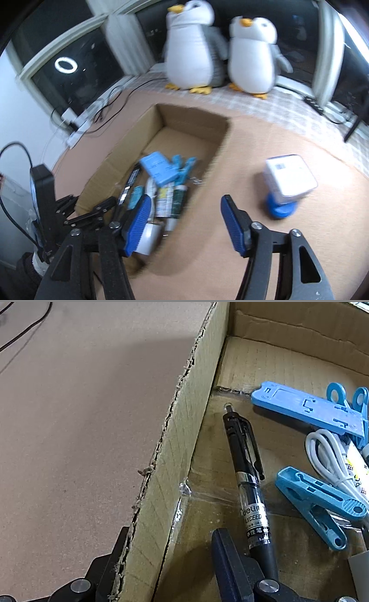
est. distance the black pen near <246, 480> to the blue stand near <305, 408>: 0.062 m
the blue stand near <305, 408> distance from lens: 0.152 m
the black pen near <246, 480> observed depth: 0.136 m
point <224, 363> camera distance: 0.201 m
distance camera to point <257, 334>: 0.221 m
point <52, 536> camera depth: 0.130 m
3D distance between point <278, 481> and point <44, 497>: 0.136 m
